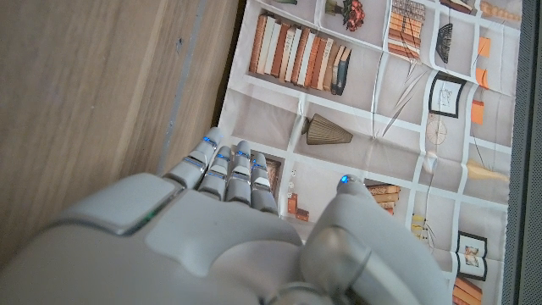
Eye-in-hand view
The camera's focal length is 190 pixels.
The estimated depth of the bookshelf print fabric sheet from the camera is 0.525 m.
